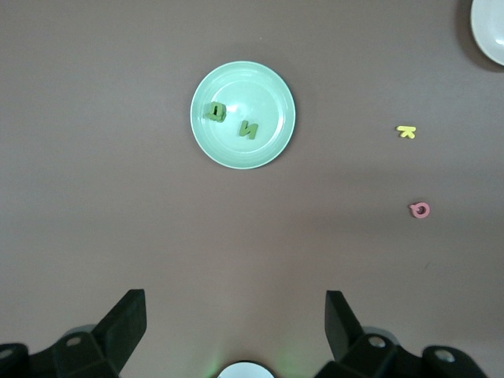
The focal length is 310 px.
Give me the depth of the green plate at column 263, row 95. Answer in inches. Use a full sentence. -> From the lens, the green plate at column 263, row 95 is about 23.0 in away.
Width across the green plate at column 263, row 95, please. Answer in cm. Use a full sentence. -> Edge to edge, the green plate at column 263, row 95 spans 20.0 cm.
